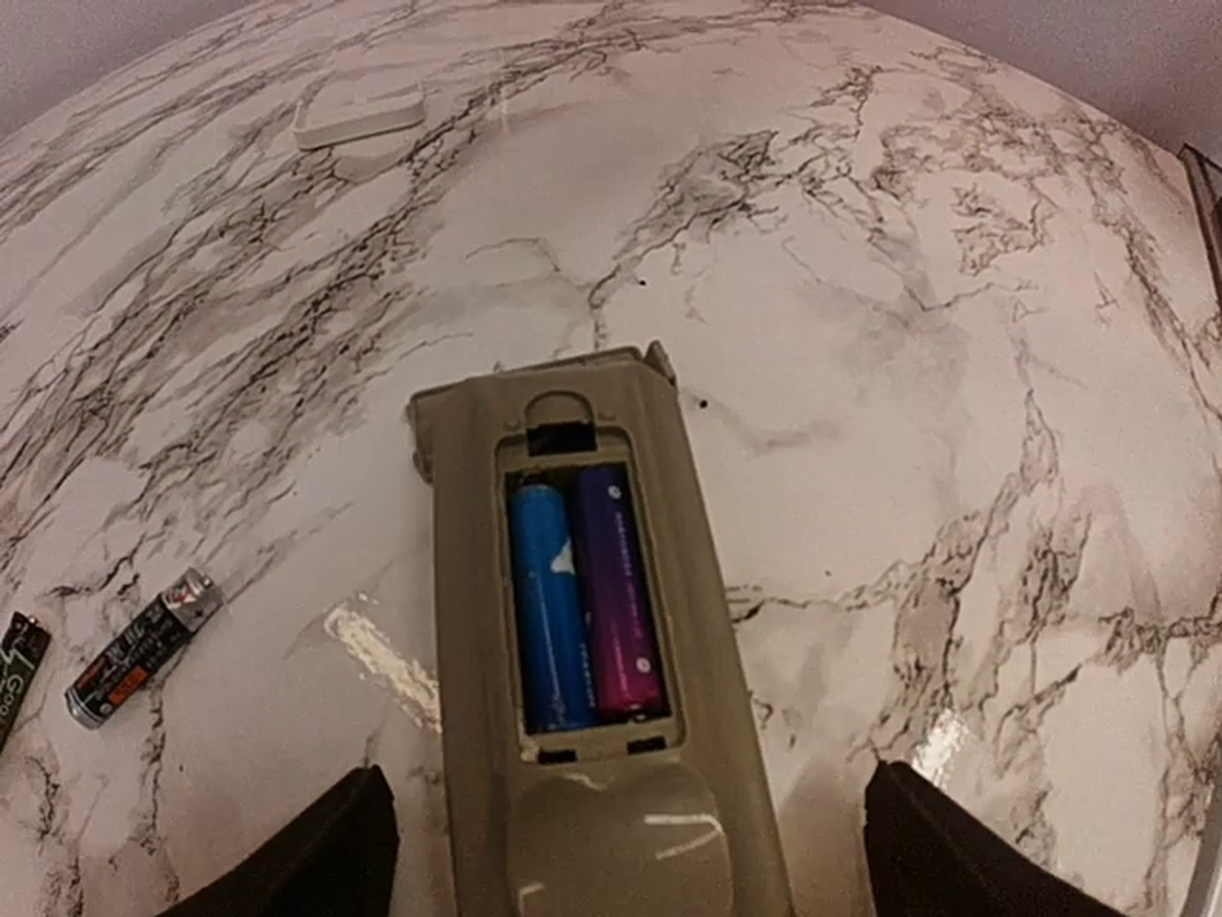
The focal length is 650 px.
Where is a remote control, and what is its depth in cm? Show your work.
Pixel: (468, 631)
Edges: (439, 687), (732, 625)
Apparent span = √((732 - 439)² + (687 - 625)²) = 299 px
Actual span ≈ 4.6 cm
Depth = focal length · actual span / apparent span = 650 · 4.6 / 299 = 10.0 cm
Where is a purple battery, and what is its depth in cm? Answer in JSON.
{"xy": [623, 597], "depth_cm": 9.7}
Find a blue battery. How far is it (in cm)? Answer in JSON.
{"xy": [550, 608], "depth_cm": 9.7}
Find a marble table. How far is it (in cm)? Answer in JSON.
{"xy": [860, 287], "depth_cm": 17.8}
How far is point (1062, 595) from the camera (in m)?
0.124
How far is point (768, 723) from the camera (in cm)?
10.9
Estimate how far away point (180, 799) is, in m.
0.092
